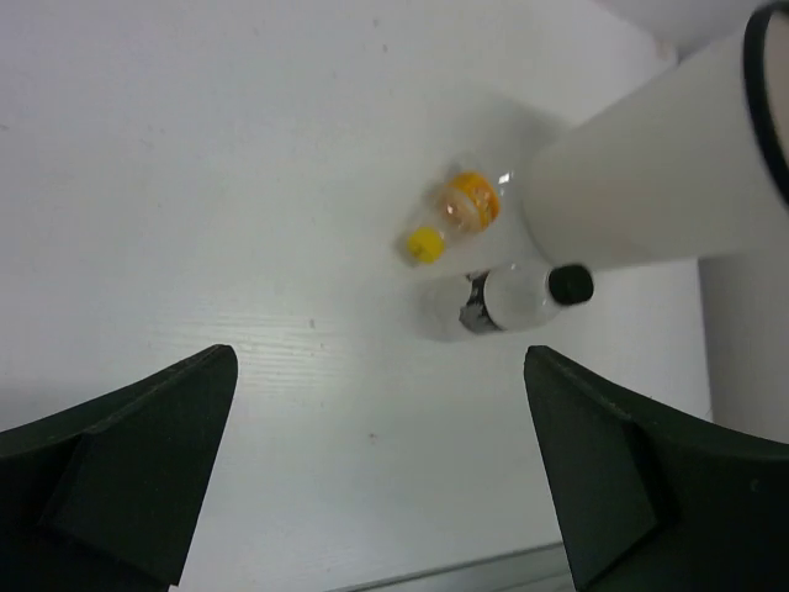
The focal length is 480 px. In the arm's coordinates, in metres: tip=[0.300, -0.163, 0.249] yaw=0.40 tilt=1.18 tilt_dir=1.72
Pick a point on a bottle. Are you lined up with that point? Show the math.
Bottle: at (508, 296)
Spot straight below the gripper: (217, 389)
Offset right in the picture ≈ 0.190 m
Offset up in the picture ≈ 0.070 m
Picture right, in the arm's axes = (cos(yaw), sin(yaw)) = (cos(0.40), sin(0.40)) = (0.921, 0.389)
Picture up, in the arm's axes = (-sin(yaw), cos(yaw)) = (-0.389, 0.921)
Move = offset right × picture right + offset up × picture up = 0.190 × (0.921, 0.389) + 0.070 × (-0.389, 0.921) = (0.148, 0.138) m
Goal = tip + move = (0.300, -0.163) + (0.148, 0.138) = (0.448, -0.025) m
Length of the move = √(0.148² + 0.138²) = 0.202 m
Lined up (within 0.02 m)? 0.202 ≥ 0.02, so no
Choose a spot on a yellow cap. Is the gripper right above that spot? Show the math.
Yellow cap: at (425, 243)
Spot straight below the gripper: (217, 389)
Offset right in the picture ≈ 0.160 m
Offset up in the picture ≈ 0.130 m
Picture right, in the arm's axes = (cos(yaw), sin(yaw)) = (cos(0.40), sin(0.40)) = (0.921, 0.389)
Picture up, in the arm's axes = (-sin(yaw), cos(yaw)) = (-0.389, 0.921)
Move = offset right × picture right + offset up × picture up = 0.160 × (0.921, 0.389) + 0.130 × (-0.389, 0.921) = (0.097, 0.182) m
Goal = tip + move = (0.300, -0.163) + (0.097, 0.182) = (0.397, 0.019) m
Length of the move = √(0.097² + 0.182²) = 0.206 m
Lined up (within 0.02 m)? 0.206 ≥ 0.02, so no
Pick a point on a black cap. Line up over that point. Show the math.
Black cap: at (571, 286)
Spot straight below the gripper: (217, 389)
Offset right in the picture ≈ 0.202 m
Offset up in the picture ≈ 0.069 m
Picture right, in the arm's axes = (cos(yaw), sin(yaw)) = (cos(0.40), sin(0.40)) = (0.921, 0.389)
Picture up, in the arm's axes = (-sin(yaw), cos(yaw)) = (-0.389, 0.921)
Move = offset right × picture right + offset up × picture up = 0.202 × (0.921, 0.389) + 0.069 × (-0.389, 0.921) = (0.159, 0.142) m
Goal = tip + move = (0.300, -0.163) + (0.159, 0.142) = (0.459, -0.021) m
Length of the move = √(0.159² + 0.142²) = 0.213 m
Lined up before moving (within 0.02 m)? 0.213 ≥ 0.02, so no
